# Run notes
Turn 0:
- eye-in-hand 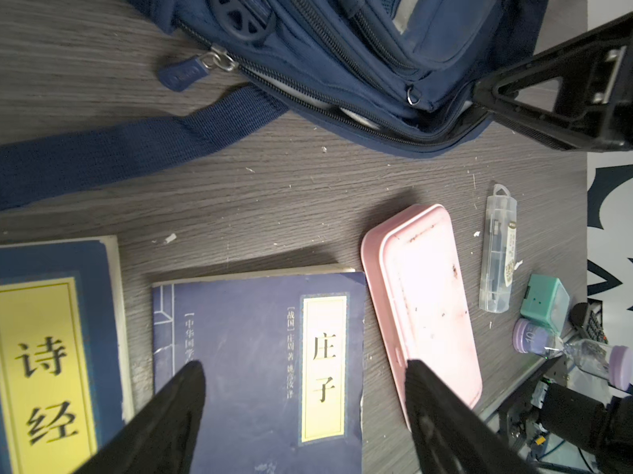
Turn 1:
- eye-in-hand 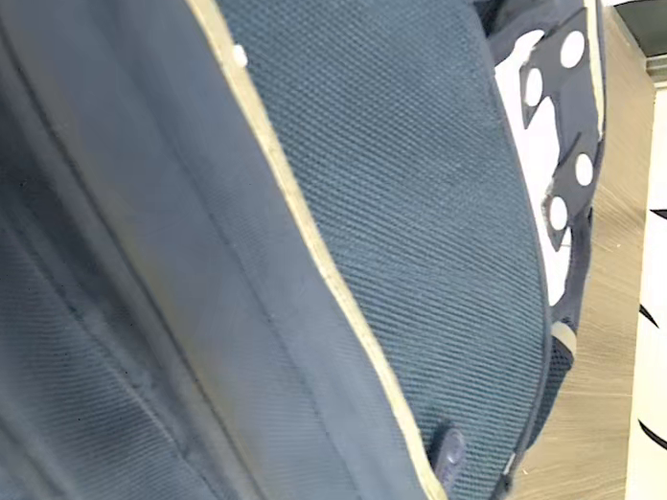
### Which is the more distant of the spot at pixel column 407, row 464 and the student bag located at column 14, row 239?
The spot at pixel column 407, row 464

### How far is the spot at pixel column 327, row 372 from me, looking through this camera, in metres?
Approx. 0.145 m

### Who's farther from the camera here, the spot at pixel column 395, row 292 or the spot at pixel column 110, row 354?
The spot at pixel column 395, row 292

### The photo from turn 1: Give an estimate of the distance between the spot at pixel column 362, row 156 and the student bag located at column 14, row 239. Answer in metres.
Approx. 0.100 m

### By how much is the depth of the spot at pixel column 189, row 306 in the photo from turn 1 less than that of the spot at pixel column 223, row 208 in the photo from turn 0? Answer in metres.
0.043 m

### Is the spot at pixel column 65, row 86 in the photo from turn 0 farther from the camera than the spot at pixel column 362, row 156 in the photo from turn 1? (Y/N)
N

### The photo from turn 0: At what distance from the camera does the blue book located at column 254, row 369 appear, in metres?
Approx. 0.166 m

